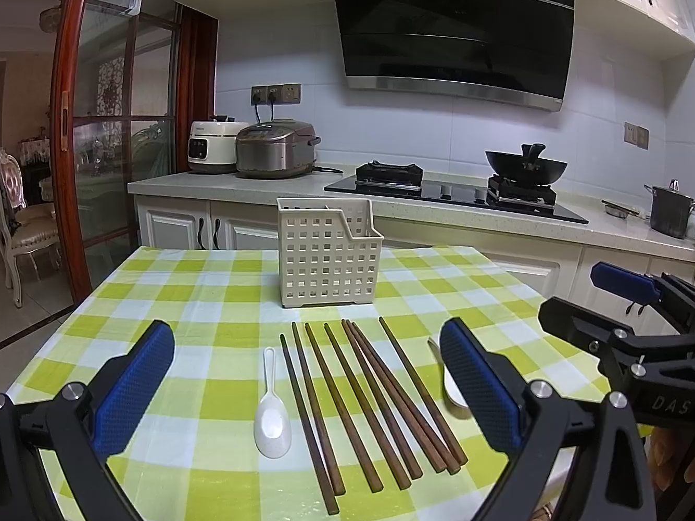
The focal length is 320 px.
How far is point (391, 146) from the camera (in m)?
1.299
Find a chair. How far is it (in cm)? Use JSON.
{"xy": [31, 234], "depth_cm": 156.7}
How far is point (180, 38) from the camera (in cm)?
133.2
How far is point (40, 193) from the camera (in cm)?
207.7
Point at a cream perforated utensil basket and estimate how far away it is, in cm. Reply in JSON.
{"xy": [330, 255], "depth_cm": 44.4}
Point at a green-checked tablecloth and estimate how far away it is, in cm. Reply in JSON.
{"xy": [184, 286], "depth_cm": 51.1}
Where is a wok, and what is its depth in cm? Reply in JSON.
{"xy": [525, 164], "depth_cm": 77.9}
